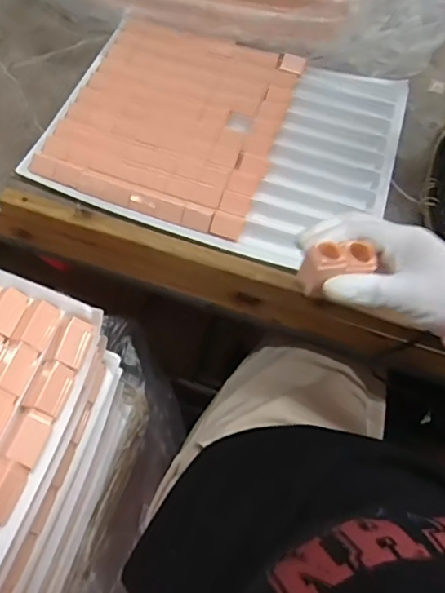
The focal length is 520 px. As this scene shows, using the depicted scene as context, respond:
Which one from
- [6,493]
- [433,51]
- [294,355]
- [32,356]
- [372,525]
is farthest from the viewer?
[433,51]

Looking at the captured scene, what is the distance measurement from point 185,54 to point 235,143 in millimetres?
160

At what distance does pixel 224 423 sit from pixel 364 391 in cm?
19.0

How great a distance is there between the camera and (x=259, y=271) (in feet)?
1.696

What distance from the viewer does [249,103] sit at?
2.015 feet

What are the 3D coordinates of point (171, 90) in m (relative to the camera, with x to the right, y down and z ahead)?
(-0.065, -0.260, 0.630)

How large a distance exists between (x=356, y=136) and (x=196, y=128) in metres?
0.191

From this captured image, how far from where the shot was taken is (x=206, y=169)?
57.1cm

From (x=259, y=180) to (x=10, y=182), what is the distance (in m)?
0.279

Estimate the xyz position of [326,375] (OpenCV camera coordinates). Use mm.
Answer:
(109, 83, 588)

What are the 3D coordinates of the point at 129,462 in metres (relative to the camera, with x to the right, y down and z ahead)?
(-0.116, 0.200, 0.651)

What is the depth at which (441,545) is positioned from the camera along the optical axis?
262mm

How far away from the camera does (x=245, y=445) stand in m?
0.478

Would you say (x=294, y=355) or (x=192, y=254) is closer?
(x=192, y=254)

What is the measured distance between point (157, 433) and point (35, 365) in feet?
1.131

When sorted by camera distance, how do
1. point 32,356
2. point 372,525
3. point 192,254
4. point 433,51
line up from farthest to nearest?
point 433,51 > point 192,254 > point 32,356 > point 372,525

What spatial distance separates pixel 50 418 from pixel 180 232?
0.240 meters

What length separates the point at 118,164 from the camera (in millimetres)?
566

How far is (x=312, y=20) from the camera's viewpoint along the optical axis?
627mm

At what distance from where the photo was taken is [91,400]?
1.589ft

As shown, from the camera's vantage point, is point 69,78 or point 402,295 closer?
point 402,295

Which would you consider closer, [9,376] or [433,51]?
[9,376]

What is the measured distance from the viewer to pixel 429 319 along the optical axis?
1.227 feet
